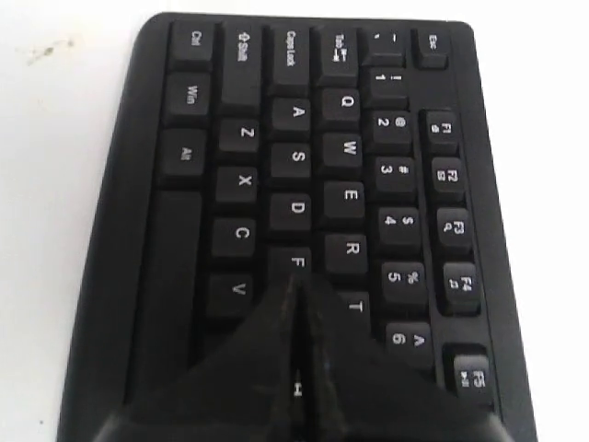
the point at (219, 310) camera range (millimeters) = 145
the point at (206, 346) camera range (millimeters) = 142
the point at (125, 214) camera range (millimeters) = 159
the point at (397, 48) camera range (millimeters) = 185
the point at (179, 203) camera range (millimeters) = 158
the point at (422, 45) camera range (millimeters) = 186
